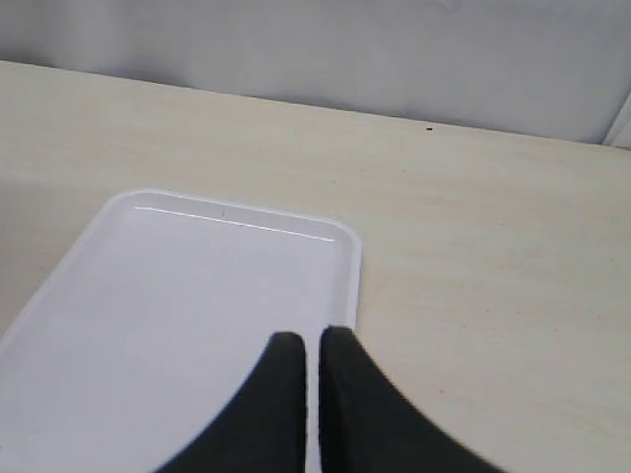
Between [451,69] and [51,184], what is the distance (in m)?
0.410

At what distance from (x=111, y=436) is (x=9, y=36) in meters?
0.561

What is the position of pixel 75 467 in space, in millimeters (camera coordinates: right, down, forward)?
(-117, 113, 295)

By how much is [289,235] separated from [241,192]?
0.075 metres

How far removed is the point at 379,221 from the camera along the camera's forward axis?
1.688 ft

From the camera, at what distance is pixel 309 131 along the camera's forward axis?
640 mm

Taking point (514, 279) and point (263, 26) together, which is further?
point (263, 26)

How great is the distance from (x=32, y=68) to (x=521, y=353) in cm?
60.7

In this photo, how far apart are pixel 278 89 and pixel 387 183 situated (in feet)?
0.638

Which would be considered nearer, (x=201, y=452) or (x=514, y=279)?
(x=201, y=452)

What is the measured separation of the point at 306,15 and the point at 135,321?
15.29 inches

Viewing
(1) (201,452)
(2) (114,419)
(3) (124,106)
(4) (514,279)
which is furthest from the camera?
(3) (124,106)

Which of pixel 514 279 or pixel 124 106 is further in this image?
pixel 124 106

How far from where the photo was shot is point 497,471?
0.226 feet

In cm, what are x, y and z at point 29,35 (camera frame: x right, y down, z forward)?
(-32.8, -23.1, 68.8)

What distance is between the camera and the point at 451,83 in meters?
0.652

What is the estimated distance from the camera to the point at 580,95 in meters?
0.646

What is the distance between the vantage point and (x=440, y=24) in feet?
2.018

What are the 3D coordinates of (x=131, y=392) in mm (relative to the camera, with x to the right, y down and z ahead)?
(-102, 87, 336)

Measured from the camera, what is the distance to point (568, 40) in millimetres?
612

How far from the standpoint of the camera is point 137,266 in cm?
42.5

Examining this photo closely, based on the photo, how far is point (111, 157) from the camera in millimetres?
547

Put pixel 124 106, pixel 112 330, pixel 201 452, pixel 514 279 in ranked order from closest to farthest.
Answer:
pixel 201 452 < pixel 112 330 < pixel 514 279 < pixel 124 106
